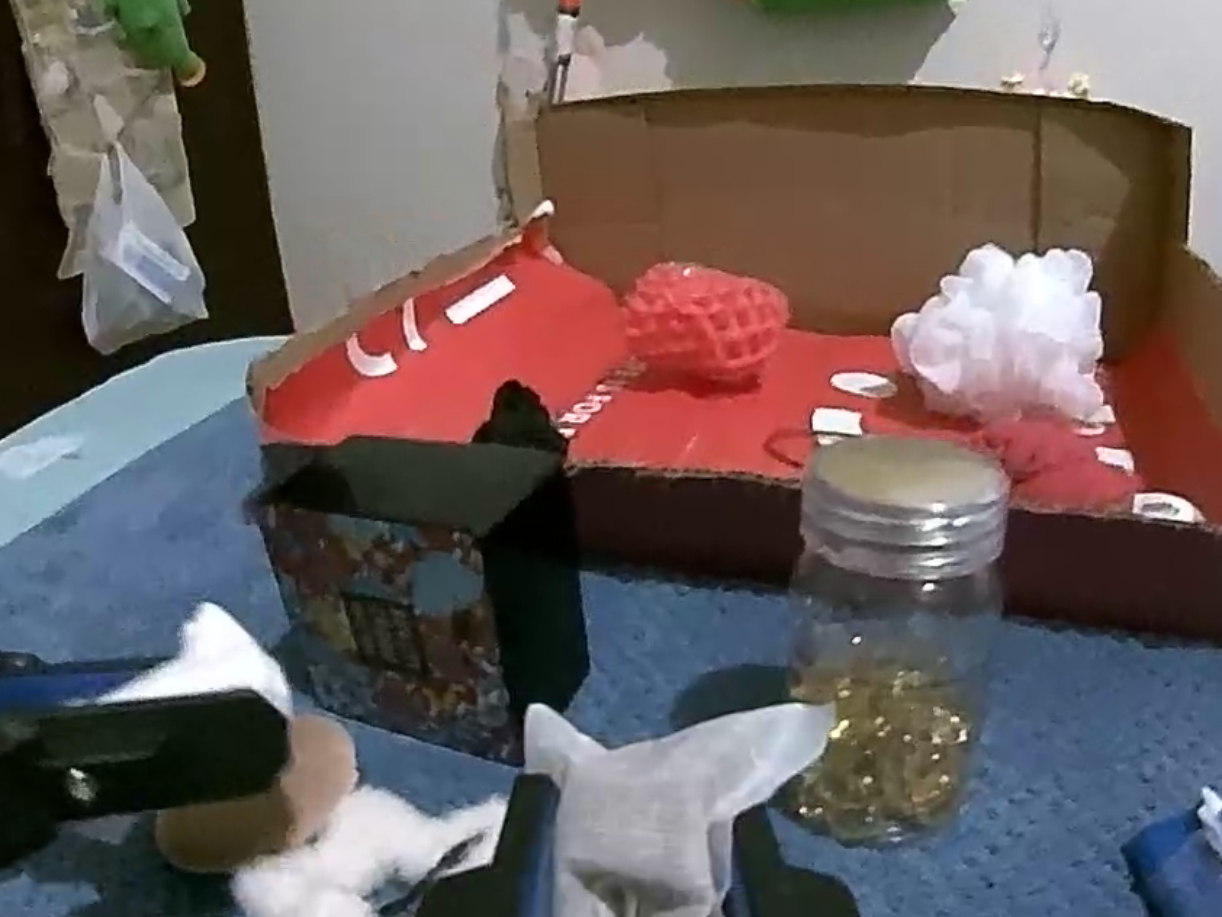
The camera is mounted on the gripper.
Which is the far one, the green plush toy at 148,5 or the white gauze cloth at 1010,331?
the green plush toy

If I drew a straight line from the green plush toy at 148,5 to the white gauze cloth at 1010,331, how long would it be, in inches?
around 56.7 in

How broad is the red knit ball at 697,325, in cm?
around 5.1 cm

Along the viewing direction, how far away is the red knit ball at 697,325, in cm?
around 37.9 cm

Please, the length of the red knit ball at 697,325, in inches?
around 2.8 in

